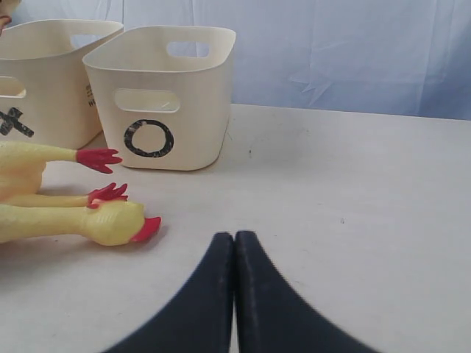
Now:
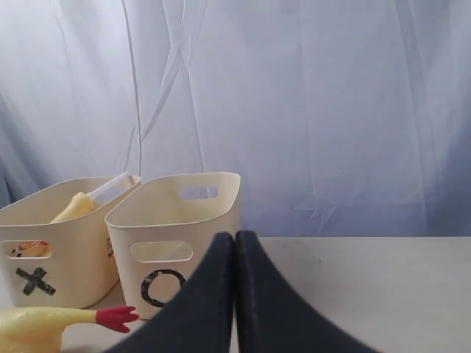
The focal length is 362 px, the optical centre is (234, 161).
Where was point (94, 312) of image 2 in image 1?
[74, 151]
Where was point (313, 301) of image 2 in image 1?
[296, 166]
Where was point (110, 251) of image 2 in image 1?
[91, 100]
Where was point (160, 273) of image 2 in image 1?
[144, 124]
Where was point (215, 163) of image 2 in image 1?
[208, 19]
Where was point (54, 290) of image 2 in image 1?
[32, 132]
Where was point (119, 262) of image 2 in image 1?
[100, 108]
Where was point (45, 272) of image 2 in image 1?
[21, 113]
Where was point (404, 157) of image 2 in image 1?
[415, 32]
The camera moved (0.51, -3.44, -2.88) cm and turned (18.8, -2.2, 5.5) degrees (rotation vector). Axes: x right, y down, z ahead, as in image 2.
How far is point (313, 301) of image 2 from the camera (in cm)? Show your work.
Match in image 1: (296, 166)
Lens distortion: small
Corrected for the turn = (296, 166) rotated by (-18.8, 2.2, -5.5) degrees = (321, 283)
Shift in y = 283 - 301 = -18 px
Pixels from centre = 283 - 161 = 122 px
Depth = (focal length * move down - pixels from centre * move ahead) / shift = (362 * (-3.44) - 122 * (-2.88)) / (-18) = (-1245.28 - (-351.36)) / (-18) = -893.92 / (-18) = 49.7 cm
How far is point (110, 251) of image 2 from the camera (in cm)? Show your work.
Match in image 1: (91, 100)
Lens distortion: small
Corrected for the turn = (91, 100) rotated by (-18.8, 2.2, -5.5) degrees = (107, 233)
Shift in y = 233 - 251 = -18 px
Pixels from centre = 233 - 161 = 72 px
Depth = (focal length * move down - pixels from centre * move ahead) / shift = (362 * (-3.44) - 72 * (-2.88)) / (-18) = (-1245.28 - (-207.36)) / (-18) = -1037.92 / (-18) = 57.7 cm
